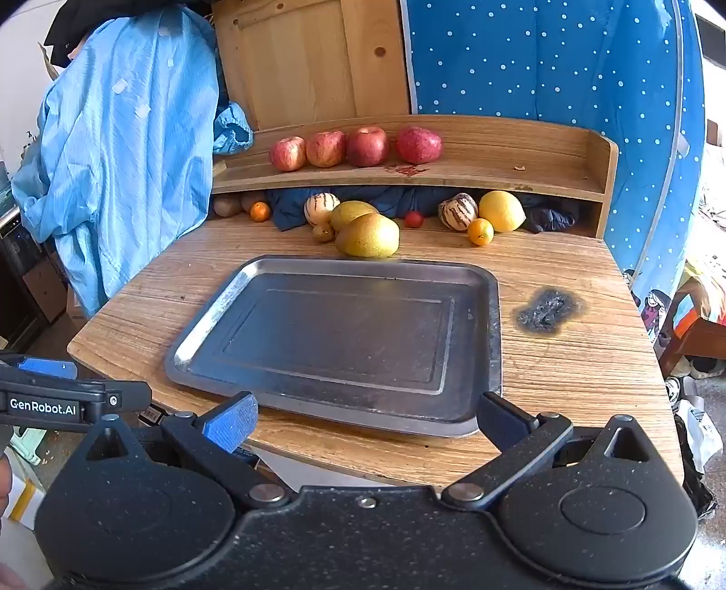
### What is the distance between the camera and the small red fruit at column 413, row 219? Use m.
0.439m

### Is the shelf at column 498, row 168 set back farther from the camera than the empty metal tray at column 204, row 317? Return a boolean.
true

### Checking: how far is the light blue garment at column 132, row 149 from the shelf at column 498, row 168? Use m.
0.561m

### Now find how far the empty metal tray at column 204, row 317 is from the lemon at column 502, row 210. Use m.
0.368m

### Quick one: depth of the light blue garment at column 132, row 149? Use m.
0.395m

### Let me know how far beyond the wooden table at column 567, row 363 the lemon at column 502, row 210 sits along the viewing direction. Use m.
0.141m

